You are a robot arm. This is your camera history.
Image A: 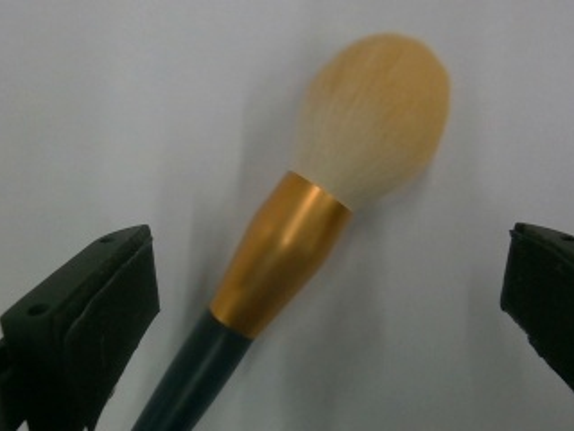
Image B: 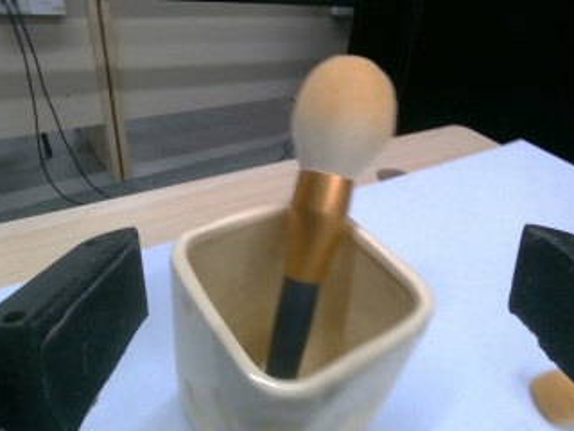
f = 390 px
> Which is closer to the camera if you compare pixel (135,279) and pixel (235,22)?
pixel (135,279)
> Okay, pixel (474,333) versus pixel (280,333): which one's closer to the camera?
pixel (280,333)
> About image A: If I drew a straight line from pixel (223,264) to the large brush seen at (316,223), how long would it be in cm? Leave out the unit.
4.0
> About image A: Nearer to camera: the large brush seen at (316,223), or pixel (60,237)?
large brush seen at (316,223)
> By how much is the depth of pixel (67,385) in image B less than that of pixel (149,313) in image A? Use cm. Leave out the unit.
2.6
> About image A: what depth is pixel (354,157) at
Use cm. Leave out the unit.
9.9
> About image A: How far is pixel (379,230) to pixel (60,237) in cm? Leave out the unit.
10.6
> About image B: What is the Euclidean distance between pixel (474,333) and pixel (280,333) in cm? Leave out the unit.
17.6
